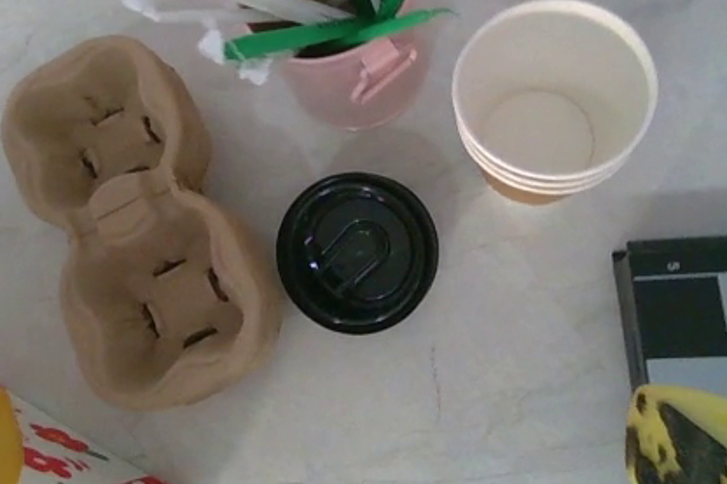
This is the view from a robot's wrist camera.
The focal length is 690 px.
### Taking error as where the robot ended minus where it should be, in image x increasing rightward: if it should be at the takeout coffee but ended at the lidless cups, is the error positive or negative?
positive

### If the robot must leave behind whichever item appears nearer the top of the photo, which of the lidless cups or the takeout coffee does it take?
the takeout coffee

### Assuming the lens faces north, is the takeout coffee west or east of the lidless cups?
west

